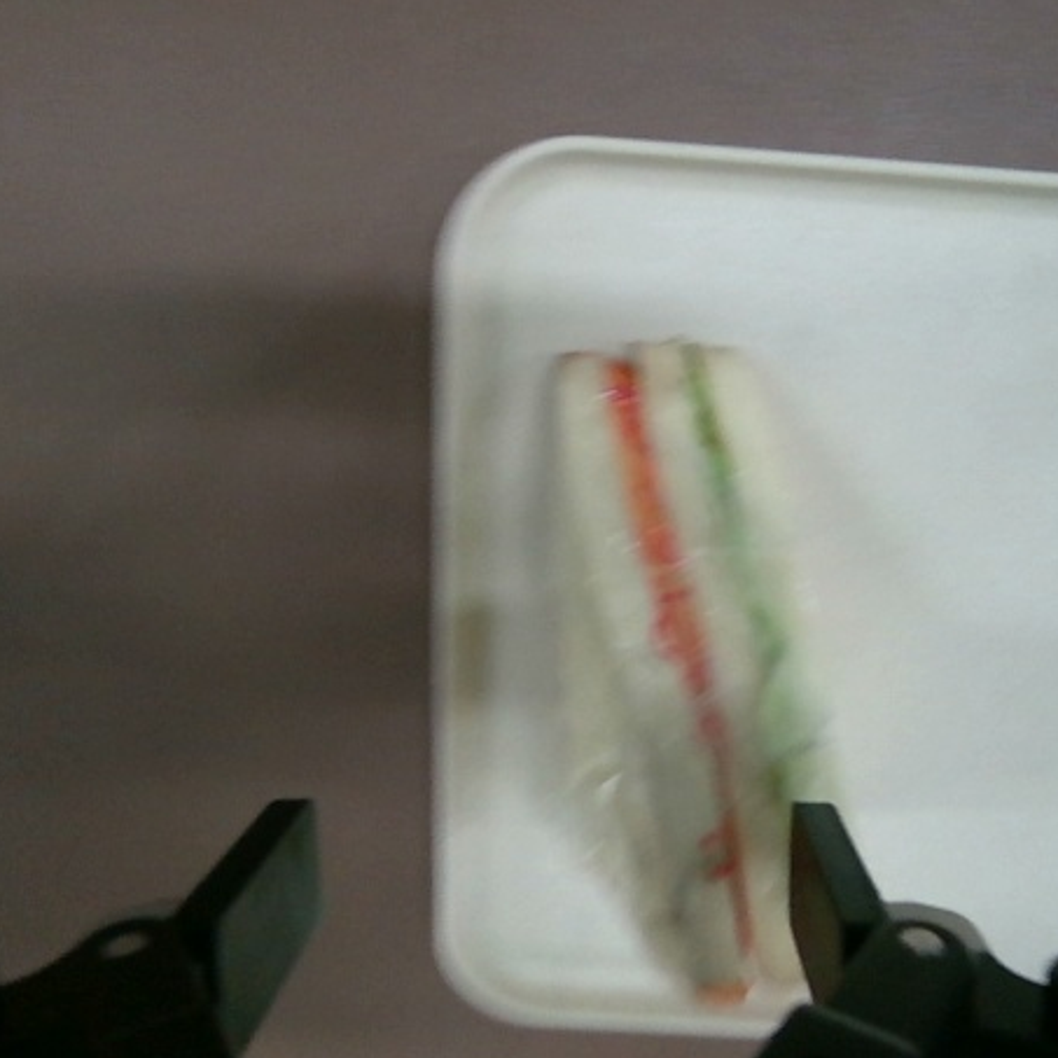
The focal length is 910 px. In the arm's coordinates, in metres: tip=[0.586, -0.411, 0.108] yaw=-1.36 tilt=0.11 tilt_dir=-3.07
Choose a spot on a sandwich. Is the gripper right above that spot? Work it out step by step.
Sandwich: pixel (680, 659)
Spot straight below the gripper: (577, 693)
Gap right in the picture ≈ 0.023 m
Gap up in the picture ≈ 0.018 m
Picture right, in the arm's axes = (cos(yaw), sin(yaw)) = (cos(-1.36), sin(-1.36)) = (0.209, -0.978)
Picture up, in the arm's axes = (-sin(yaw), cos(yaw)) = (0.978, 0.209)
Move = gap right × picture right + gap up × picture up = 0.023 × (0.209, -0.978) + 0.018 × (0.978, 0.209) = (0.022, -0.019) m
Goal = tip + move = (0.586, -0.411) + (0.022, -0.019) = (0.608, -0.430) m
Distance to move = √(0.022² + (-0.019)²) = 0.029 m
Lined up (within 0.02 m)? 0.029 ≥ 0.02, so no
